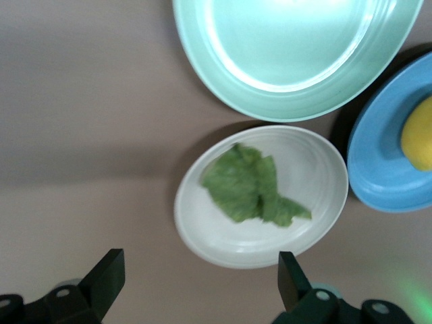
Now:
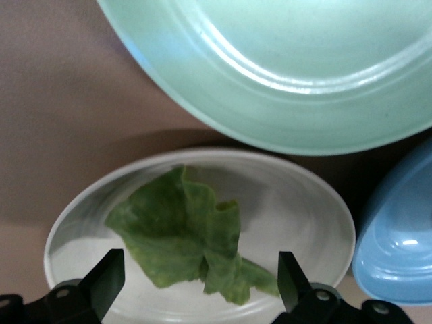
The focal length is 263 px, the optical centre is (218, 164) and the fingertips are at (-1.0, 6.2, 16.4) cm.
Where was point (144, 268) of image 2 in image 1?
[225, 210]
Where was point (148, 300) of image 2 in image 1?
[229, 235]
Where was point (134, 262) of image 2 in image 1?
[219, 208]
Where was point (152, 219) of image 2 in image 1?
[227, 176]
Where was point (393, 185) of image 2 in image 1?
[355, 131]
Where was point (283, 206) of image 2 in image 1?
[300, 158]
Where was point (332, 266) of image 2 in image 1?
[339, 193]
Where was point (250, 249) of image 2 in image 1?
[287, 189]
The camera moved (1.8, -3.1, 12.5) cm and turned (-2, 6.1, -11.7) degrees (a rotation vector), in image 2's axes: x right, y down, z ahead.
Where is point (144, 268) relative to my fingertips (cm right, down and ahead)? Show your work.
In image 1: (225, 210)
Lens distortion: small
Corrected for the turn = (225, 210) rotated by (2, -6.1, 11.7) degrees = (189, 198)
Parallax in y = 198 − 268 = -70 px
Pixels from centre = 198 − 164 = 34 px
Depth = (focal length × move down − pixels from centre × move ahead) / parallax = (263 × (-3.1) − 34 × 12.5) / (-70) = (-815.3 − 425) / (-70) = -1240.3 / (-70) = 17.7 cm
Right of the camera = (x − centre x) × depth / focal length = (144 − 218) × 17.7 / 263 = -5.0 cm
Down from the camera = (y − centre y) × depth / focal length = (268 − 164) × 17.7 / 263 = 7.0 cm
Offset = (right, down, depth) − fingertips = (-5.0, 7.0, 17.7) − (-1.0, 6.2, 16.4) = (-4.0, 0.8, 1.3) cm
If I closed now, would that point be between the fingertips? maybe
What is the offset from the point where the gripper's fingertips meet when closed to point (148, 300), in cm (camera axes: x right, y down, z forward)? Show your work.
In image 1: (229, 235)
Lens distortion: small
Corrected for the turn = (229, 235) rotated by (2, -6.1, 11.7) degrees = (188, 223)
Parallax in y = 223 − 300 = -77 px
Pixels from centre = 223 − 164 = 59 px
Depth = (focal length × move down − pixels from centre × move ahead) / parallax = (263 × (-3.1) − 59 × 12.5) / (-77) = (-815.3 − 737.5) / (-77) = -1552.8 / (-77) = 20.2 cm
Right of the camera = (x − centre x) × depth / focal length = (148 − 218) × 20.2 / 263 = -5.4 cm
Down from the camera = (y − centre y) × depth / focal length = (300 − 164) × 20.2 / 263 = 10.4 cm
Offset = (right, down, depth) − fingertips = (-5.4, 10.4, 20.2) − (-1.0, 6.2, 16.4) = (-4.4, 4.2, 3.8) cm
If I closed now, would that point be between the fingertips? no
